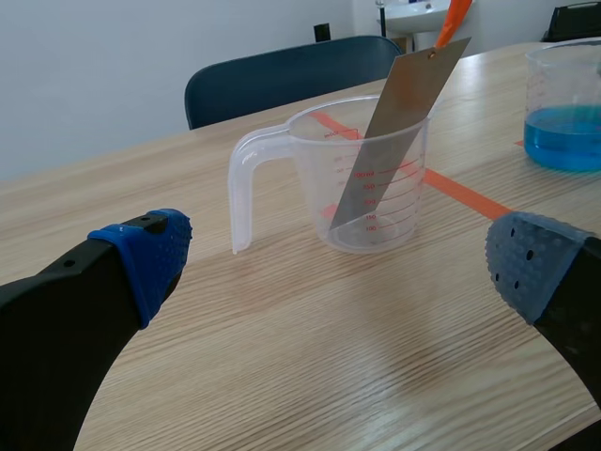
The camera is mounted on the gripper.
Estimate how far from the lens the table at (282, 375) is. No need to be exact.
approx. 184 mm
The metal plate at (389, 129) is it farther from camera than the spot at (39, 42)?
nope
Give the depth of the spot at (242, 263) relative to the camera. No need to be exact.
approx. 271 mm
